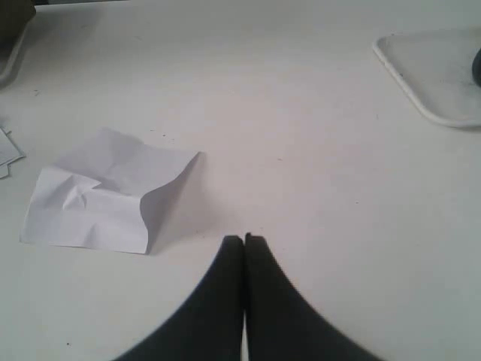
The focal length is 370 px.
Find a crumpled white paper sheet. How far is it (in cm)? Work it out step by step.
Pixel: (106, 192)
Edges: (38, 178), (167, 211)
Apparent size = √((167 - 38)² + (211 - 178)²) = 133 px
Actual size ≈ 10.9 cm
Depth = focal length · actual size / apparent size = 370 · 10.9 / 133 = 30.3 cm
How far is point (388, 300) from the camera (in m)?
0.237
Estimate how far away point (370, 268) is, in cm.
25.3
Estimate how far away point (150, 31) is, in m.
0.552
